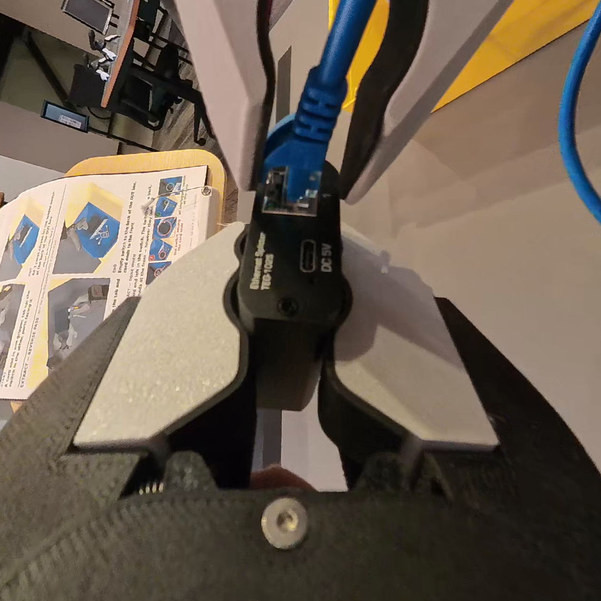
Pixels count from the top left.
Say how much deeper the spot at [272, 446] sits than the spot at [550, 247].
(a) 45.9 centimetres
(b) 78.9 centimetres
(c) 26.7 centimetres
(c) 26.7 centimetres

Say how much deeper the spot at [175, 107] sits than the spot at [137, 198].
(a) 193.5 centimetres
(b) 388.5 centimetres
(b) 388.5 centimetres

Say how much deeper the spot at [600, 288] sits than the spot at [337, 414].
(a) 19.9 centimetres
(b) 53.9 centimetres
(c) 32.8 centimetres
(d) 88.6 centimetres
(a) 19.9 centimetres

What is the depth value of the spot at [256, 258]?
(a) 2.0 centimetres
(b) 1.0 centimetres
(c) 4.0 centimetres
(d) 8.2 centimetres
(d) 8.2 centimetres

Can you estimate how far the spot at [600, 288] is from the spot at [256, 258]?
(a) 19.2 centimetres
(b) 43.8 centimetres
(c) 29.0 centimetres
(c) 29.0 centimetres

distance the spot at [337, 414] and the spot at [272, 446]
(a) 33.4 centimetres
(b) 52.8 centimetres
(b) 52.8 centimetres

